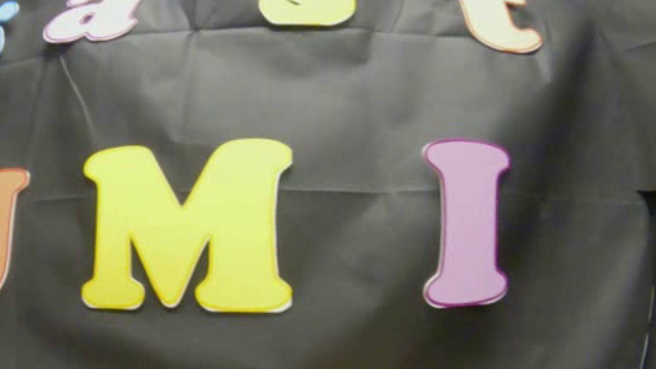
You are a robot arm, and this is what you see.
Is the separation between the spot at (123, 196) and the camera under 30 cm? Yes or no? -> No.
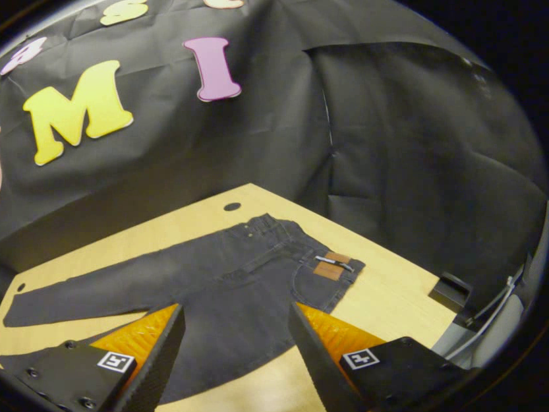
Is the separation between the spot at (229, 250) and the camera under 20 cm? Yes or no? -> No.
